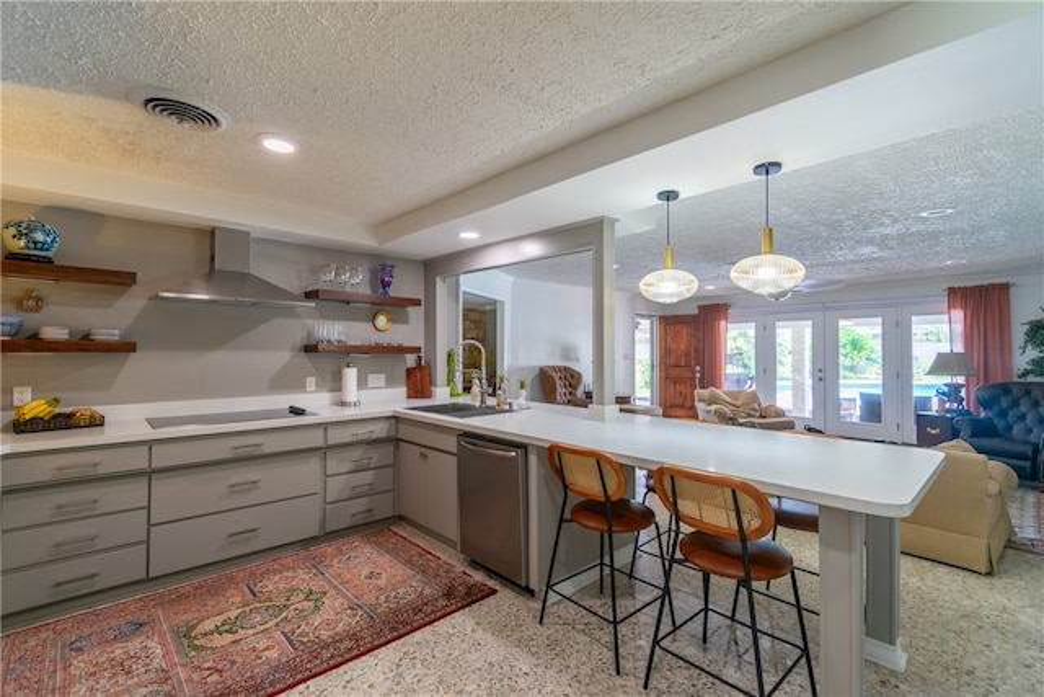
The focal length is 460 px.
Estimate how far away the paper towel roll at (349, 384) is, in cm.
366.4
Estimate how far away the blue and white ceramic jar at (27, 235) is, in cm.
246.1
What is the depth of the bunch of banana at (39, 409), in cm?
243.9
